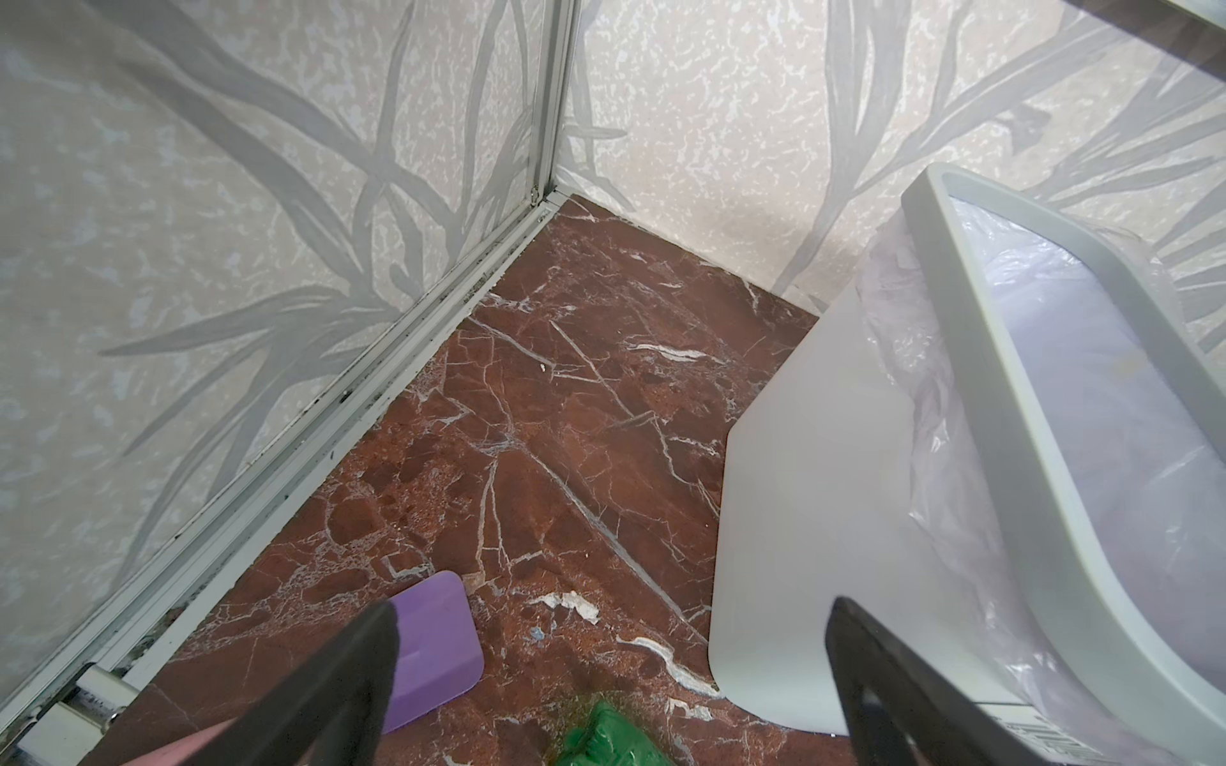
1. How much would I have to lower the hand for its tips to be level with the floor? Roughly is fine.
~261 mm
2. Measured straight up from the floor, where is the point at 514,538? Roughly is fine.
~0 mm
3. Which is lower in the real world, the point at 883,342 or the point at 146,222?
the point at 146,222
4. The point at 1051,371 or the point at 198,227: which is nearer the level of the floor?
the point at 198,227
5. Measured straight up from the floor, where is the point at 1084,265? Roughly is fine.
~264 mm
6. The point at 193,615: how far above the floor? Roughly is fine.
~0 mm
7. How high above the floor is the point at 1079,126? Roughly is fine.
~279 mm
